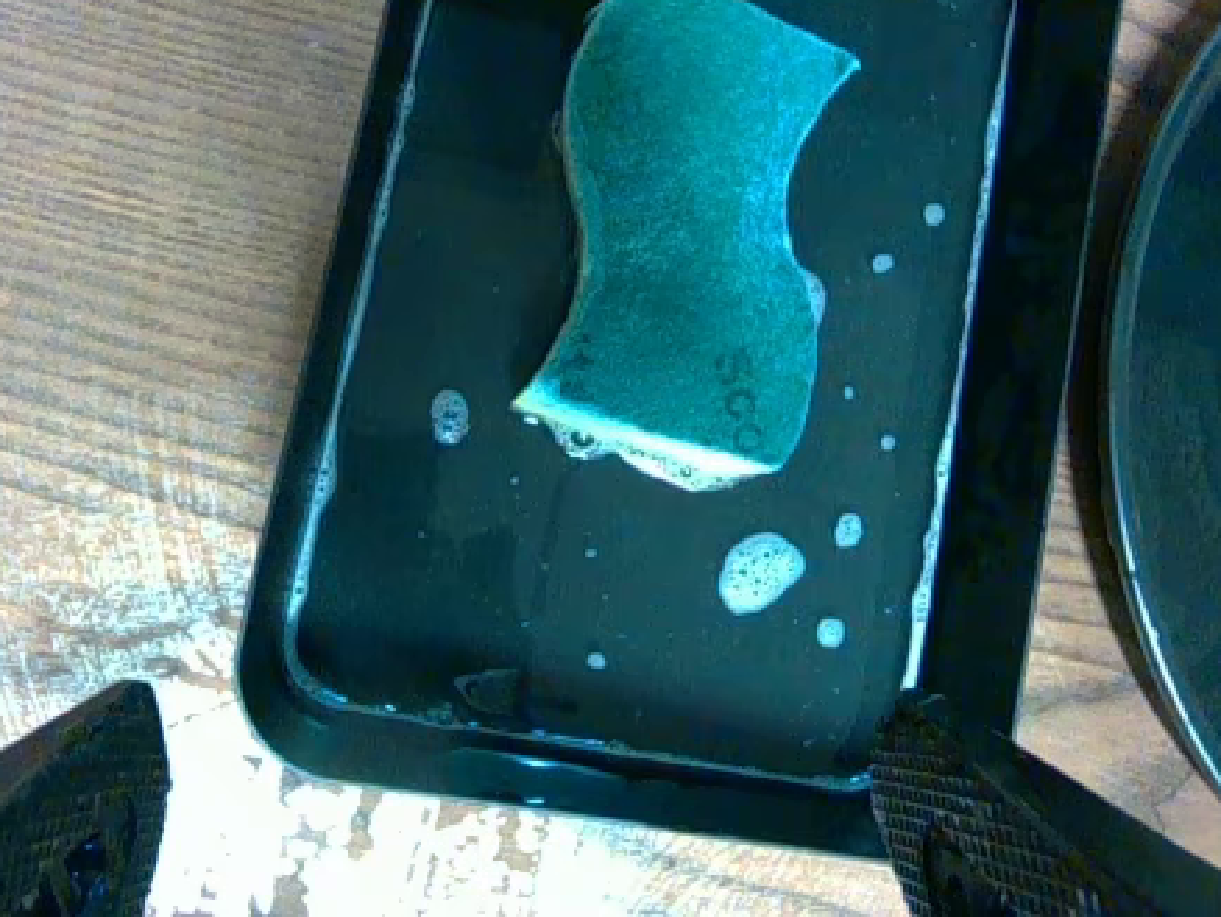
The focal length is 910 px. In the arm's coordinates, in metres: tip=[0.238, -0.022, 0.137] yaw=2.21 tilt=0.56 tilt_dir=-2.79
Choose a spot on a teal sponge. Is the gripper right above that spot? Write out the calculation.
Teal sponge: at (692, 235)
Going straight down, the gripper lands at: (422, 593)
Gap right in the picture ≈ 0.063 m
Gap up in the picture ≈ 0.089 m
Picture right, in the arm's axes = (cos(yaw), sin(yaw)) = (cos(2.21), sin(2.21)) = (-0.597, 0.803)
Picture up, in the arm's axes = (-sin(yaw), cos(yaw)) = (-0.803, -0.597)
Move = gap right × picture right + gap up × picture up = 0.063 × (-0.597, 0.803) + 0.089 × (-0.803, -0.597) = (-0.109, -0.003) m
Target = tip + move = (0.238, -0.022) + (-0.109, -0.003) = (0.129, -0.025) m
Distance to move = √((-0.109)² + (-0.003)²) = 0.109 m
Lined up (within 0.02 m)? 0.109 ≥ 0.02, so no
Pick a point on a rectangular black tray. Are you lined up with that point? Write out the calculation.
Rectangular black tray: at (352, 475)
Going straight down, the gripper lands at: (422, 593)
Gap right in the picture ≈ -0.019 m
Gap up in the picture ≈ 0.030 m
Picture right, in the arm's axes = (cos(yaw), sin(yaw)) = (cos(2.21), sin(2.21)) = (-0.597, 0.803)
Picture up, in the arm's axes = (-sin(yaw), cos(yaw)) = (-0.803, -0.597)
Move = gap right × picture right + gap up × picture up = -0.019 × (-0.597, 0.803) + 0.030 × (-0.803, -0.597) = (-0.013, -0.033) m
Target = tip + move = (0.238, -0.022) + (-0.013, -0.033) = (0.225, -0.055) m
Distance to move = √((-0.013)² + (-0.033)²) = 0.035 m
Lined up (within 0.02 m)? 0.035 ≥ 0.02, so no
